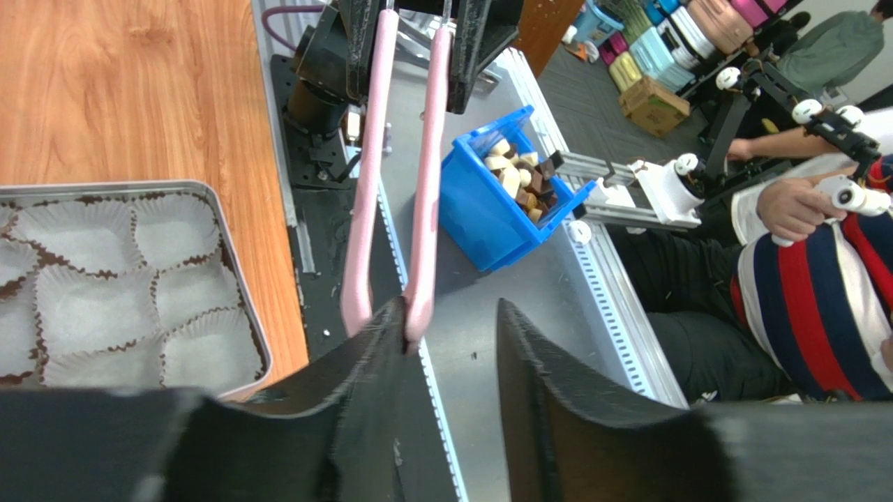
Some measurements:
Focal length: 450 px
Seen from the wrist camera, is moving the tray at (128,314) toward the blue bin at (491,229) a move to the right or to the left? Right.
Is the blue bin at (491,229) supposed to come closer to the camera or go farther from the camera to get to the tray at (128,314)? Closer.
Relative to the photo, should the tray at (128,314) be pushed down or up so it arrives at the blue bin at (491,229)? Up.
